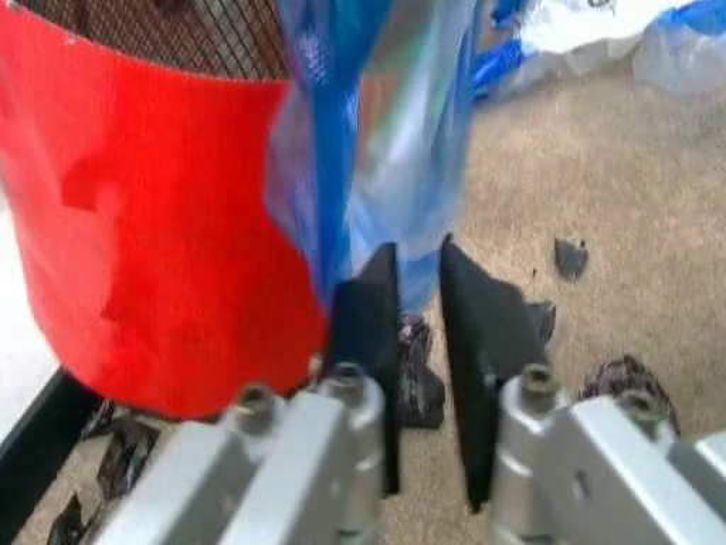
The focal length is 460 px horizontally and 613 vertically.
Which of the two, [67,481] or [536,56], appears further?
[536,56]

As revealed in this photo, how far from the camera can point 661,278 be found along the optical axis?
0.37 metres

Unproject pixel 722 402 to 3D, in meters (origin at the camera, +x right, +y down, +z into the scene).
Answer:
(0.241, 0.065, 0.296)

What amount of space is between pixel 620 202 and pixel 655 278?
0.09 m

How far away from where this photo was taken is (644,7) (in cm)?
55.2

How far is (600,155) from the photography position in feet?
1.63

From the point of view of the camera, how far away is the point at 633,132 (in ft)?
1.65

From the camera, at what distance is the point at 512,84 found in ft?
2.00

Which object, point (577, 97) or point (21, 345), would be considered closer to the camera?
point (21, 345)

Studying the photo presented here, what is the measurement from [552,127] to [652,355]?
0.29 metres

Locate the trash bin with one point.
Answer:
(131,202)

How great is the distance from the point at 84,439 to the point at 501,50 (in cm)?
58.2

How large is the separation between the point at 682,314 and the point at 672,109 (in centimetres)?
25.8

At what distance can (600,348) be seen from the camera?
0.34 m

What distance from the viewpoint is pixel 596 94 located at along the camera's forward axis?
57.3 cm

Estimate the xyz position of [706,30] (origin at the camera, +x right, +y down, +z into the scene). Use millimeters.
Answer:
(360, -189, 464)

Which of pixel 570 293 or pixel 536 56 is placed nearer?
pixel 570 293

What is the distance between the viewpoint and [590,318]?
0.36 metres
